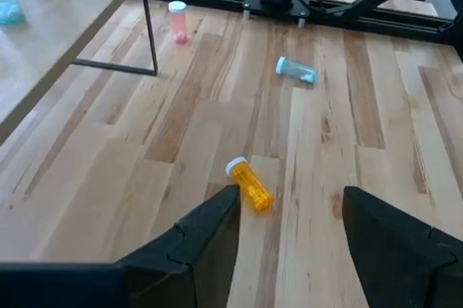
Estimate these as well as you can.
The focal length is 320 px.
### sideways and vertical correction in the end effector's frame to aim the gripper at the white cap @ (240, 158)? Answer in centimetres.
Left 4.2 cm / down 8.1 cm.

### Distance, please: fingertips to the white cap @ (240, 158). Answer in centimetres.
Roughly 25.3 cm.

